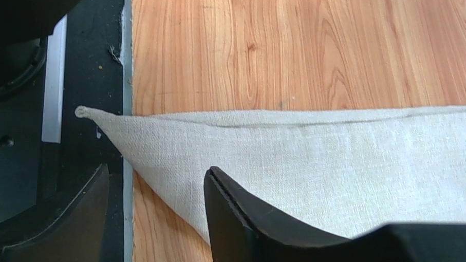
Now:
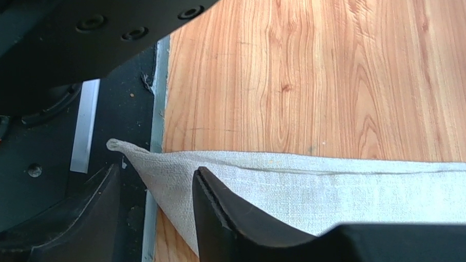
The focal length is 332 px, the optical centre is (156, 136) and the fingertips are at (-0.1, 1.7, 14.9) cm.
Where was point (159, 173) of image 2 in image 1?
[130, 136]
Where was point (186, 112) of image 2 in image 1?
[154, 77]
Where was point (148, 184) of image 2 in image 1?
[121, 148]
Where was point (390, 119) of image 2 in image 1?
[358, 70]
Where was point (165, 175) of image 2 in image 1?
[136, 138]
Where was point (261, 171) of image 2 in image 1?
[232, 128]
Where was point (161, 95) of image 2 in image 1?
[128, 64]
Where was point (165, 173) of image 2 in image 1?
[137, 135]
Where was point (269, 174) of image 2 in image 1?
[240, 130]
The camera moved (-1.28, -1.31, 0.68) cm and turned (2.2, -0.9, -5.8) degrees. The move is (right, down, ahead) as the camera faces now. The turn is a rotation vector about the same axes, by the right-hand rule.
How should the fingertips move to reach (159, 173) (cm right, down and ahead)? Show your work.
Match in image 1: (130, 136)
Lens distortion: small
With the camera's turn undone = (130, 136) rotated by (-2.2, 0.9, 5.8) degrees = (135, 146)
Disparity in y = 146 - 173 = -27 px
Pixels from centre = 146 - 136 = 10 px
Depth = (focal length × move down - pixels from centre × move ahead) / disparity = (332 × (-1.31) - 10 × 0.68) / (-27) = (-434.92 - 6.8) / (-27) = -441.72 / (-27) = 16.4 cm
Right of the camera = (x - centre x) × depth / focal length = (159 - 156) × 16.4 / 332 = 0.1 cm
Down from the camera = (y - centre y) × depth / focal length = (173 - 136) × 16.4 / 332 = 1.8 cm
From the fingertips = (right, down, depth) - fingertips = (0.1, 1.8, 16.4) - (-0.1, 1.7, 14.9) = (0.2, 0.1, 1.5) cm
Between the fingers? maybe
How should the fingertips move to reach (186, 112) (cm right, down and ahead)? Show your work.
Match in image 1: (154, 77)
Lens distortion: small
With the camera's turn undone = (154, 77) rotated by (-2.2, 0.9, 5.8) degrees = (164, 90)
Disparity in x = 164 - 186 = -22 px
Pixels from centre = 164 - 156 = 8 px
Depth = (focal length × move right - pixels from centre × move ahead) / disparity = (332 × (-1.28) - 8 × 0.68) / (-22) = (-424.96 - 5.44) / (-22) = -430.4 / (-22) = 19.6 cm
Right of the camera = (x - centre x) × depth / focal length = (186 - 156) × 19.6 / 332 = 1.8 cm
Down from the camera = (y - centre y) × depth / focal length = (112 - 136) × 19.6 / 332 = -1.4 cm
From the fingertips = (right, down, depth) - fingertips = (1.8, -1.4, 19.6) - (-0.1, 1.7, 14.9) = (1.9, -3.1, 4.7) cm
Between the fingers? no
